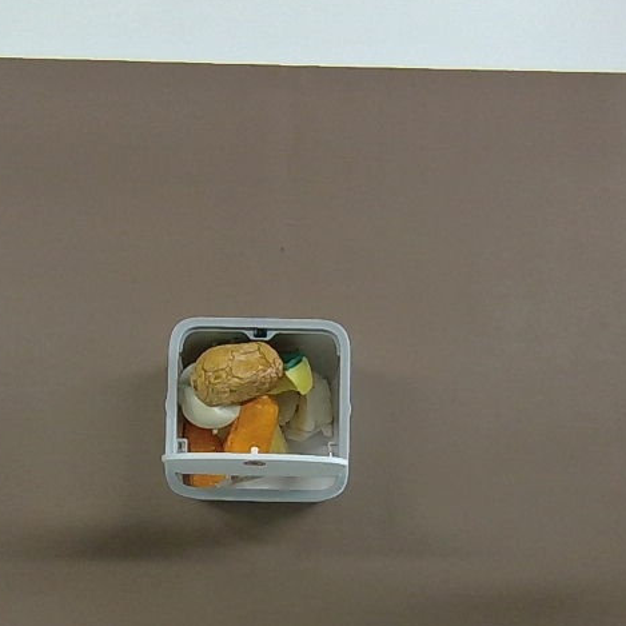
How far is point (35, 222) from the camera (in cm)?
90.2
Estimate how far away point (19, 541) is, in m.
0.858
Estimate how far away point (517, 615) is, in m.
0.857
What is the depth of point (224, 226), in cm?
90.4
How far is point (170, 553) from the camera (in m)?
0.863
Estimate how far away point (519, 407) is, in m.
0.888
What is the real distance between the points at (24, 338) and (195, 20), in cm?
37.1
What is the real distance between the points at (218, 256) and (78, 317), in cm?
14.9
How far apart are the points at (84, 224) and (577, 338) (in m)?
0.497
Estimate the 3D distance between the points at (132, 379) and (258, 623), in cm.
26.2
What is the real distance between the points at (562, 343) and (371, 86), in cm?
32.4
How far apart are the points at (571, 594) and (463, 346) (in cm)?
25.7
